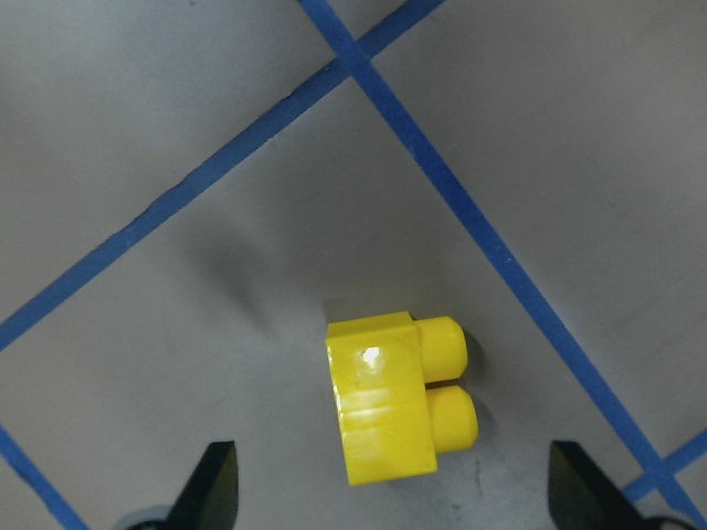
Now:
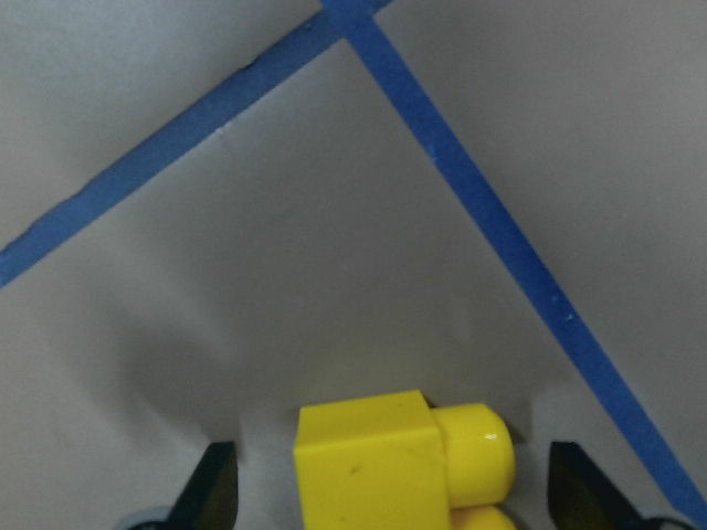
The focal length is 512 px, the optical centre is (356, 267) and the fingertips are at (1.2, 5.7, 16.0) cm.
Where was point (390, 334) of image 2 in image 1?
[387, 273]
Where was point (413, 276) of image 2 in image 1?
[401, 234]
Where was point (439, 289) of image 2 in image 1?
[419, 242]
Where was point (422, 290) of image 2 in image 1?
[408, 243]
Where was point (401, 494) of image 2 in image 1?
[392, 368]
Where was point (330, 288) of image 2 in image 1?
[347, 243]
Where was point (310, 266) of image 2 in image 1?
[333, 229]
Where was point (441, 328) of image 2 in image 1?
[421, 269]
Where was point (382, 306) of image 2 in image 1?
[381, 254]
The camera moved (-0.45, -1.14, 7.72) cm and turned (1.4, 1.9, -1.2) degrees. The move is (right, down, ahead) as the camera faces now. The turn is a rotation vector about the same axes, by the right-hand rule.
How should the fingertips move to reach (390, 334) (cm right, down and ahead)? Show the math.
Match in image 1: (387, 273)
Lens distortion: small
With the camera's turn undone = (387, 273) rotated by (-1.4, -1.9, 1.2) degrees = (370, 286)
Parallax in y = 286 - 334 = -48 px
Pixels from centre = 286 - 267 = 19 px
Depth = (focal length * move down - pixels from centre * move ahead) / parallax = (512 * (-1.14) - 19 * 7.72) / (-48) = (-583.68 - 146.68) / (-48) = -730.36 / (-48) = 15.2 cm
Right of the camera = (x - centre x) * depth / focal length = (390 - 356) * 15.2 / 512 = 1.0 cm
Down from the camera = (y - centre y) * depth / focal length = (334 - 267) * 15.2 / 512 = 2.0 cm
From the fingertips = (right, down, depth) - fingertips = (1.0, 2.0, 15.2) - (1.2, 5.7, 16.0) = (-0.2, -3.7, -0.8) cm
Is that point where the fingertips would close? no
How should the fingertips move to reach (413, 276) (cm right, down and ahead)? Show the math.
Match in image 1: (401, 234)
Lens distortion: small
With the camera's turn undone = (401, 234) rotated by (-1.4, -1.9, 1.2) degrees = (384, 247)
Parallax in x = 384 - 413 = -29 px
Pixels from centre = 384 - 356 = 28 px
Depth = (focal length * move right - pixels from centre * move ahead) / parallax = (512 * (-0.45) - 28 * 7.72) / (-29) = (-230.4 - 216.16) / (-29) = -446.56 / (-29) = 15.4 cm
Right of the camera = (x - centre x) * depth / focal length = (413 - 356) * 15.4 / 512 = 1.7 cm
Down from the camera = (y - centre y) * depth / focal length = (276 - 267) * 15.4 / 512 = 0.3 cm
From the fingertips = (right, down, depth) - fingertips = (1.7, 0.3, 15.4) - (1.2, 5.7, 16.0) = (0.5, -5.4, -0.6) cm
Is that point where the fingertips would close? no
